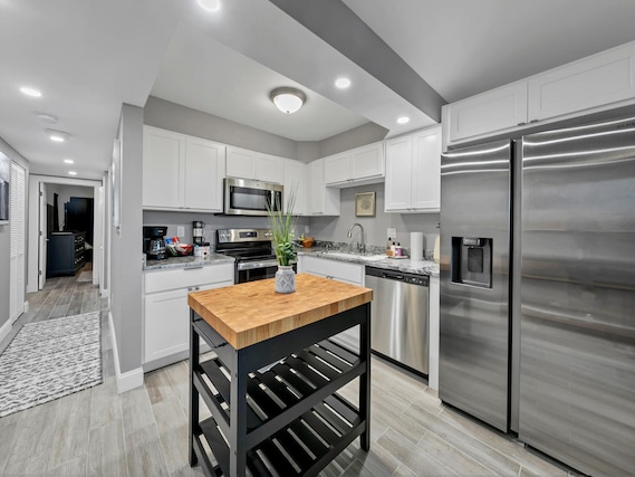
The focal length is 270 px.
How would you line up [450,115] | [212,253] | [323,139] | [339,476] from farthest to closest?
[323,139], [212,253], [450,115], [339,476]

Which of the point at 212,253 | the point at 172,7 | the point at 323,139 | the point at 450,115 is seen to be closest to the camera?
the point at 172,7

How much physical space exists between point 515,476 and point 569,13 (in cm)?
266

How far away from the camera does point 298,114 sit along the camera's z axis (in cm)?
320

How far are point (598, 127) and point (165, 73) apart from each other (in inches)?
122

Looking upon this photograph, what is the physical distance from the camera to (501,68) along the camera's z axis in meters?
2.07

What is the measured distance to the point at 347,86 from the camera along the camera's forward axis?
1899 millimetres

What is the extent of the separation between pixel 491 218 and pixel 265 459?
1.95 metres

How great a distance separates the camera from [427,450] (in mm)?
1638

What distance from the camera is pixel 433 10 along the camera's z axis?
153 cm

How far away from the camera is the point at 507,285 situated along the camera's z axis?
5.65 ft

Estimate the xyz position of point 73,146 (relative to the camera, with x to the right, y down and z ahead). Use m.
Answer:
(-3.00, -1.13, 3.28)

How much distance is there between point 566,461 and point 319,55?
107 inches

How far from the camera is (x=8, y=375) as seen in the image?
2.35m

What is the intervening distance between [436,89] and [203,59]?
199 cm

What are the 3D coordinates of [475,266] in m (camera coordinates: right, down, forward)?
(1.14, 0.20, 1.91)

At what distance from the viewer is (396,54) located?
6.31 feet

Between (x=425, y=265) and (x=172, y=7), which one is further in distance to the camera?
(x=425, y=265)

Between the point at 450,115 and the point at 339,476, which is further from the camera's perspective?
the point at 450,115

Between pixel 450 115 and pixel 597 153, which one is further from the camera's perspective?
pixel 450 115

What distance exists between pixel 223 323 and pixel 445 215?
173cm

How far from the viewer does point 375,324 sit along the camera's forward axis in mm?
2704

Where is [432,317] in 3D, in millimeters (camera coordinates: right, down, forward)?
(960, 660, 2223)
